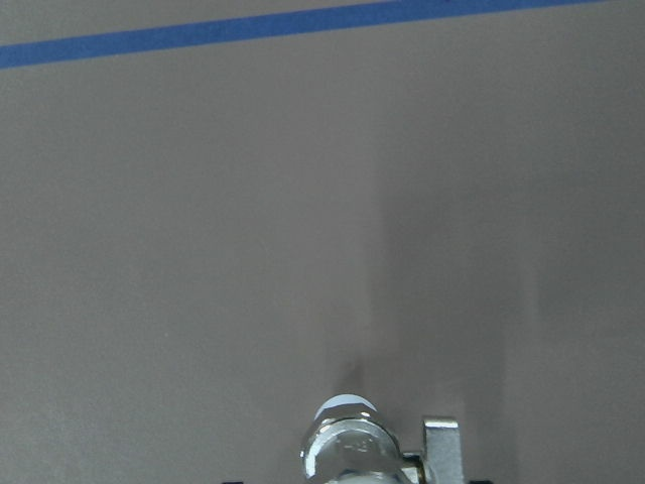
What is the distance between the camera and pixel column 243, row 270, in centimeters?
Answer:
Approx. 22 cm
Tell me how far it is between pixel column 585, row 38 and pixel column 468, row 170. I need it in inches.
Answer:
Approx. 3 in
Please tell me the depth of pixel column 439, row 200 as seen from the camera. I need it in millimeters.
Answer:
Approx. 222 mm
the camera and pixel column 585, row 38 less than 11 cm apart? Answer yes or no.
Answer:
No
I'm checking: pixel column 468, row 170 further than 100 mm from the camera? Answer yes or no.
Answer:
Yes
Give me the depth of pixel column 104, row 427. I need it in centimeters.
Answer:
Approx. 23 cm
